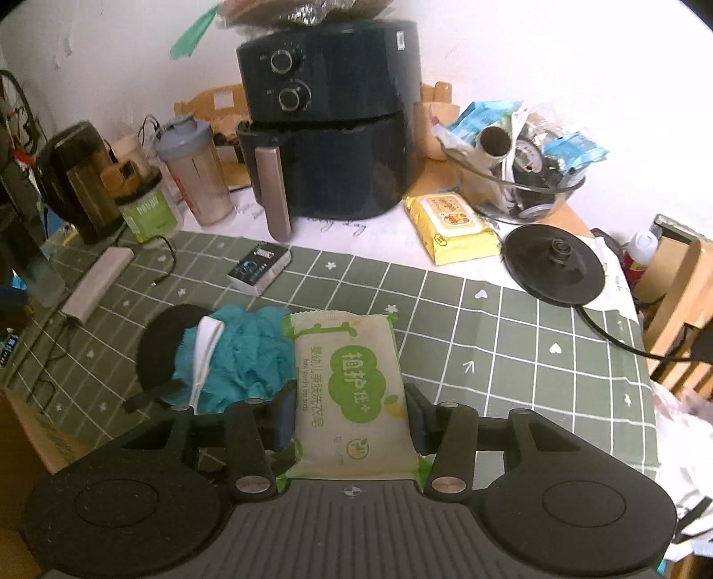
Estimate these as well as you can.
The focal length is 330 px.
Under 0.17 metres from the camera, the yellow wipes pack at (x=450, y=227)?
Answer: No
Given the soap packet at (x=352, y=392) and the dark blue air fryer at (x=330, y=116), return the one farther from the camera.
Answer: The dark blue air fryer
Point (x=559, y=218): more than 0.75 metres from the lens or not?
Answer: No
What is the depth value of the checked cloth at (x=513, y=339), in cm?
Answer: 33.2 centimetres
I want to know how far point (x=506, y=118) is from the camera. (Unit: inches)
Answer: 13.6 inches
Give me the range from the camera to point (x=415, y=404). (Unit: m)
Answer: 0.108 metres
